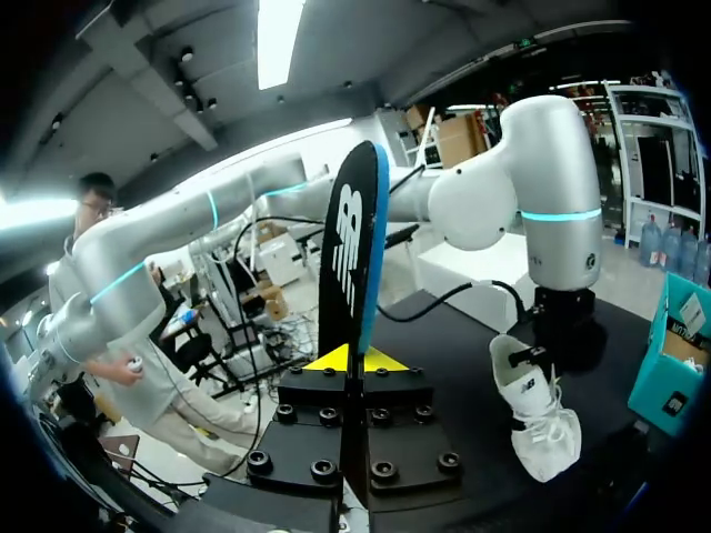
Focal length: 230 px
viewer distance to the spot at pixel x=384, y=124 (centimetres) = 465.9
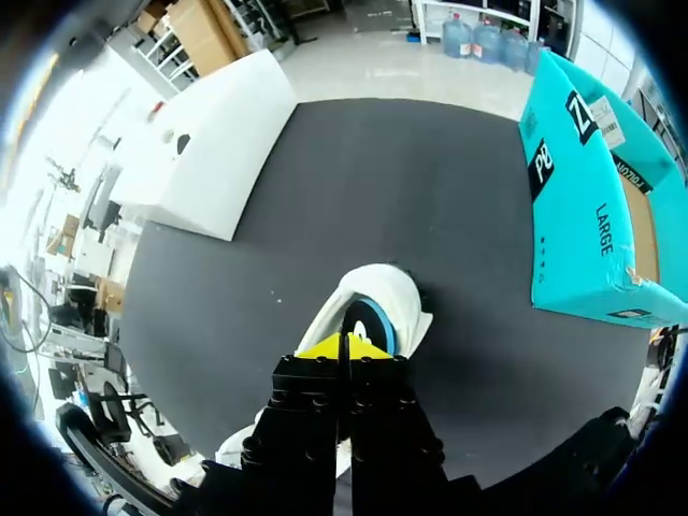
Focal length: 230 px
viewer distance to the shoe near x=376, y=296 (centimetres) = 13.1
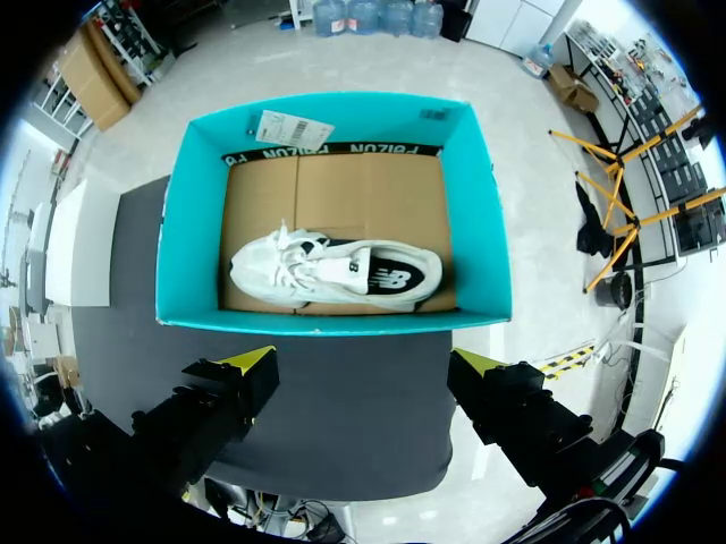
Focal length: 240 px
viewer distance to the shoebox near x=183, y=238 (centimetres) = 25.8
